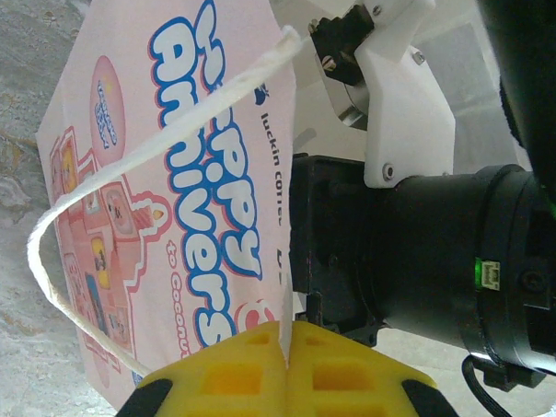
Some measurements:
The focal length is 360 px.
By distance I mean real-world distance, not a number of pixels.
The vector from the spot at pixel (517, 358) to the spot at pixel (420, 313) has a length of 2.7 centimetres.
The vector from the spot at pixel (45, 386) to the spot at pixel (321, 333) has a length of 30.4 centimetres.
The vector from the spot at pixel (40, 325) to the spot at pixel (252, 254) has a length of 27.5 centimetres.
From the look of it, the spot at pixel (45, 386) is 28.5 centimetres from the camera.
The depth of the spot at pixel (252, 254) is 10.0 centimetres.
